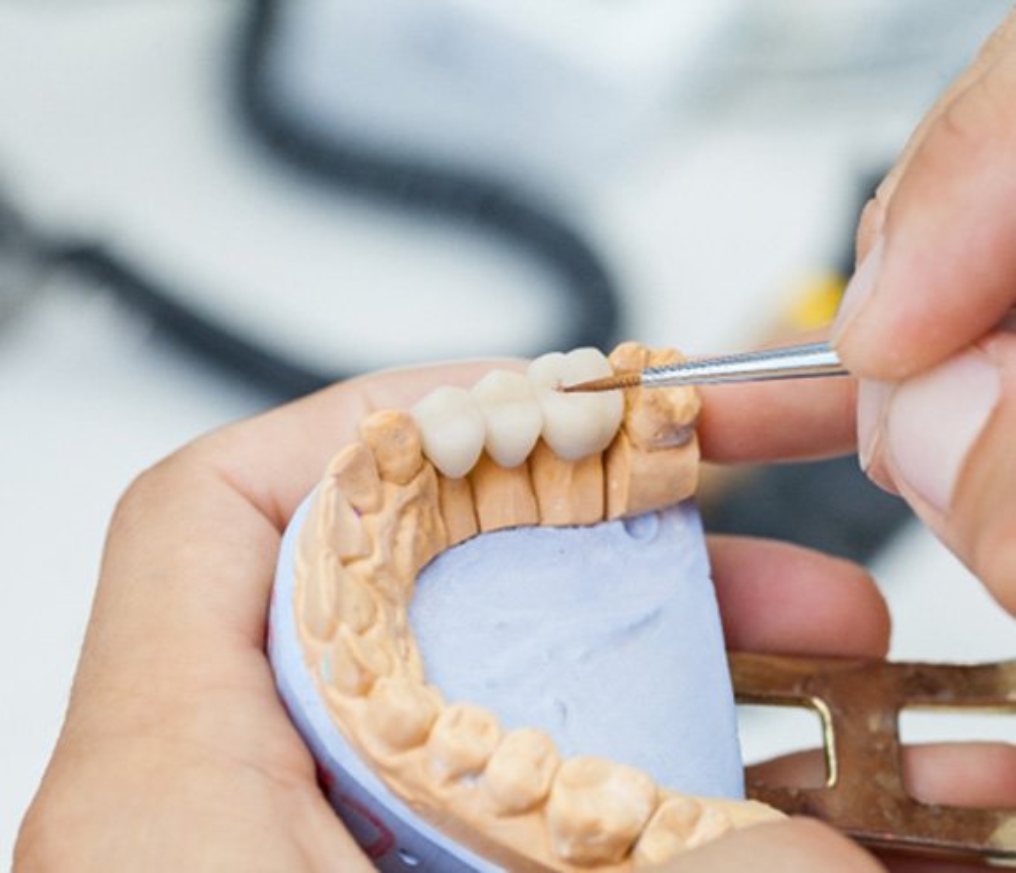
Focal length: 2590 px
The real-world width of the molar crown @ 576,410 is close to 11 millimeters.
The segment joining the metal dental instrument @ 728,368 and the molar crown @ 576,410 has a length of 29 millimeters.
